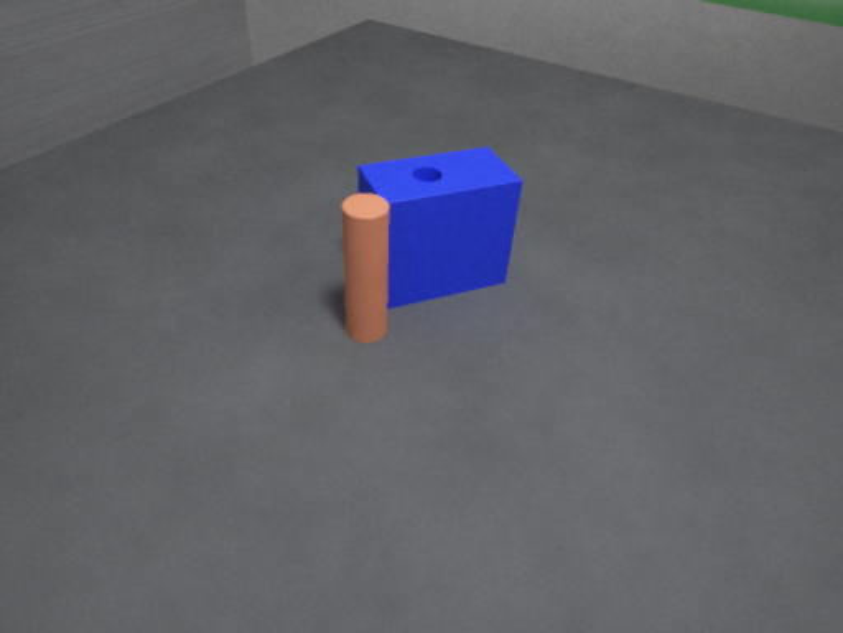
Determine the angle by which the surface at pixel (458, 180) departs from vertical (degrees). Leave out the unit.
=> 90
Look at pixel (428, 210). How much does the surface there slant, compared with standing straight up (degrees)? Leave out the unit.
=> 0
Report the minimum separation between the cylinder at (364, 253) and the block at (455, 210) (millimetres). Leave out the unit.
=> 7
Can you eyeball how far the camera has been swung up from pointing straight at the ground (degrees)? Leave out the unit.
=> 49
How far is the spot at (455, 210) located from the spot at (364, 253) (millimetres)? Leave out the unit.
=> 60
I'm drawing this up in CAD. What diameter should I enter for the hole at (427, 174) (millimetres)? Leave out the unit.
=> 15
